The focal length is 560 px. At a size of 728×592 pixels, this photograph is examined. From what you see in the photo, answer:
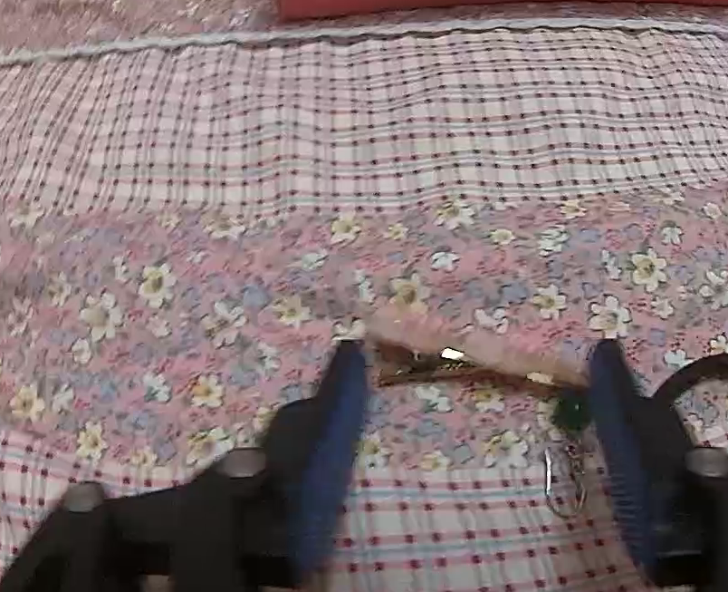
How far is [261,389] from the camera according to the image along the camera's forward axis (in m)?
0.131

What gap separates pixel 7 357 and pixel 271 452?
0.095 metres

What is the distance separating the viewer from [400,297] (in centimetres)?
14.5

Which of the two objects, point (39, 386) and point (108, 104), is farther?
point (108, 104)

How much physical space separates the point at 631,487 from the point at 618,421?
0.63 inches

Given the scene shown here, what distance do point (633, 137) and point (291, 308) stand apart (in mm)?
126

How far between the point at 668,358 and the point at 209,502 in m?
0.118

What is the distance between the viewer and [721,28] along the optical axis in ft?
0.629

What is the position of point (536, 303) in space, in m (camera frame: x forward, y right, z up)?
(0.143, 0.045, -0.002)

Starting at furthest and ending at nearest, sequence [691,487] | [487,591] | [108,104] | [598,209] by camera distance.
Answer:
[108,104] > [598,209] > [487,591] > [691,487]

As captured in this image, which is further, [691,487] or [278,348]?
[278,348]

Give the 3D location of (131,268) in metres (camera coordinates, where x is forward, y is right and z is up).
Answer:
(0.145, -0.065, 0.006)

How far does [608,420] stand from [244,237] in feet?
0.351

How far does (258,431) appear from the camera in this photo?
125mm

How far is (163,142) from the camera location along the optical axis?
6.81 inches

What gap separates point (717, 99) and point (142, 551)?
227 mm

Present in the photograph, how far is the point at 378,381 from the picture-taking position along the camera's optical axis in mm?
136

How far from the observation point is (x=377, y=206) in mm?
160

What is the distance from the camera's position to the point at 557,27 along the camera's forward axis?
0.190m

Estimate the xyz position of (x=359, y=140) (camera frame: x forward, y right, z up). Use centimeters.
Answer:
(17.2, -0.2, 4.9)

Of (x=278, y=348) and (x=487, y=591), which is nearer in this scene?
(x=487, y=591)

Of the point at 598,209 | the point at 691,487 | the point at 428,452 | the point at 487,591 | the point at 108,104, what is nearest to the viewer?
the point at 691,487

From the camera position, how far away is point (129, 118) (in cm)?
17.7
